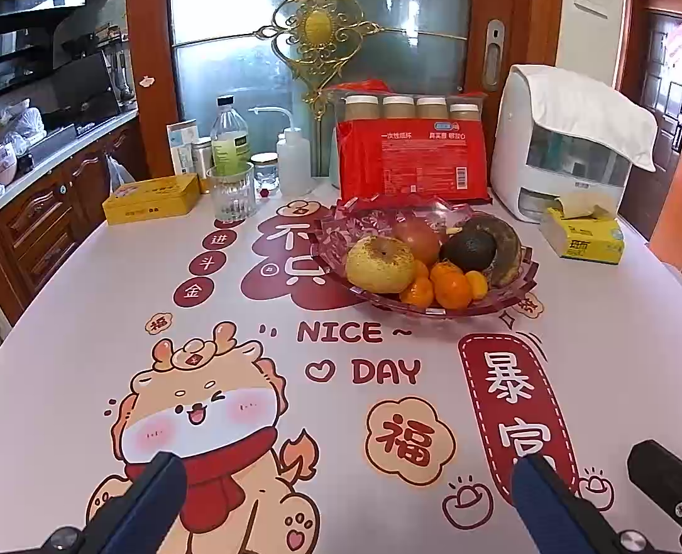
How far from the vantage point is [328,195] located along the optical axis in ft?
2.382

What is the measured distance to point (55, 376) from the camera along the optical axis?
360 millimetres

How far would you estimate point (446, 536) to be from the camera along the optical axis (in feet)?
0.776

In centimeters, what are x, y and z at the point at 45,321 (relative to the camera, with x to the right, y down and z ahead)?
(-43.2, 4.3, 44.3)

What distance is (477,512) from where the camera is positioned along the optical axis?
0.823 feet

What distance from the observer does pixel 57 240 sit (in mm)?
1325

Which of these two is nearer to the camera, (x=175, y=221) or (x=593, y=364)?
(x=593, y=364)

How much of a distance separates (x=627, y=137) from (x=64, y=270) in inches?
39.85

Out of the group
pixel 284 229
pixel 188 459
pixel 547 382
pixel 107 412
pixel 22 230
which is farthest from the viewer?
pixel 22 230

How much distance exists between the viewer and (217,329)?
0.425 m

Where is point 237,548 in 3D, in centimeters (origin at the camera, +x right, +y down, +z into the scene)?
(-7.9, 19.7, 22.8)

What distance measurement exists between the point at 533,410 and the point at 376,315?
205mm

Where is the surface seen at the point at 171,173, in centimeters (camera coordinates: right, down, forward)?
(-37.6, -24.6, 79.2)

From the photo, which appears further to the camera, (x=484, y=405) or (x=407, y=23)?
(x=407, y=23)

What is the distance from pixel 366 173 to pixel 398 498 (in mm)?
500

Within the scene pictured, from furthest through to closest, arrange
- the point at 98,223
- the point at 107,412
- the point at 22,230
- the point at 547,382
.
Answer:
the point at 98,223
the point at 22,230
the point at 547,382
the point at 107,412

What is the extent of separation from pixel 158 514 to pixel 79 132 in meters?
2.108

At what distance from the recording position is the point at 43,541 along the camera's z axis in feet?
0.665

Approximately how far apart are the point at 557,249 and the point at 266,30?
2.238 ft

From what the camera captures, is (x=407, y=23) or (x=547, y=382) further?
(x=407, y=23)

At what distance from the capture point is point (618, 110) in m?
0.515

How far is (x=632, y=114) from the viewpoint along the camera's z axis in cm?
51.6

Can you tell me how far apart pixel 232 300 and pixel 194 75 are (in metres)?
0.556
